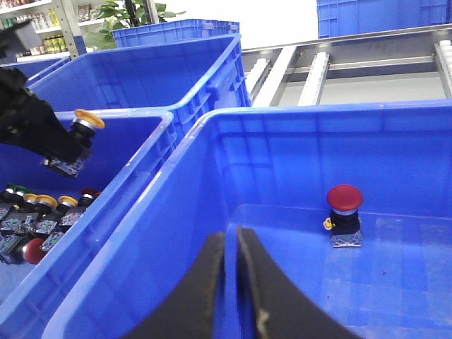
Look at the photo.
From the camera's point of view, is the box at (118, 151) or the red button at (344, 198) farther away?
The box
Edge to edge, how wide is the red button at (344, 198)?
3.4 centimeters
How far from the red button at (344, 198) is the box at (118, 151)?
30.7 centimeters
